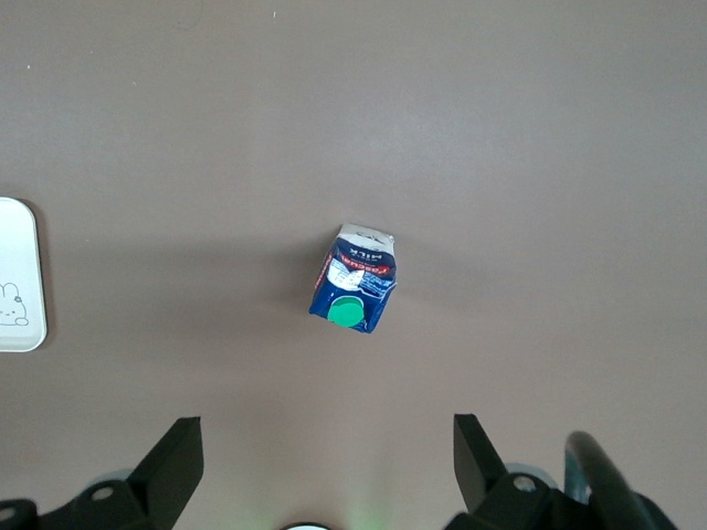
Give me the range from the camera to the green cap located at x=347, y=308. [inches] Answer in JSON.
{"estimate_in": 16.2}
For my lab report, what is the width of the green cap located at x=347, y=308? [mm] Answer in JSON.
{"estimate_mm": 32}
